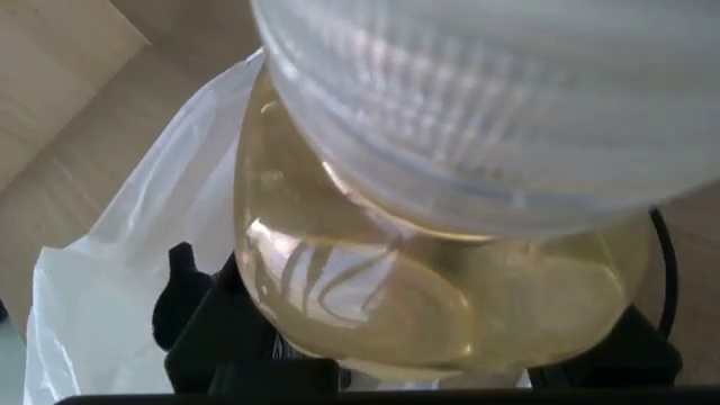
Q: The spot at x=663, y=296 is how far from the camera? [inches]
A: about 8.3 inches
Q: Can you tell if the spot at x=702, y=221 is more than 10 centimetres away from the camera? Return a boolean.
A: true
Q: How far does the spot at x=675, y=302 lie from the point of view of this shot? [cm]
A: about 20.8 centimetres
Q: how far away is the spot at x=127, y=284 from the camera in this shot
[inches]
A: about 9.0 inches
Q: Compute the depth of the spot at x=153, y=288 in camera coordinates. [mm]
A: about 239 millimetres
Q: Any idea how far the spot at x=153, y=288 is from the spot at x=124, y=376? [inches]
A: about 2.6 inches
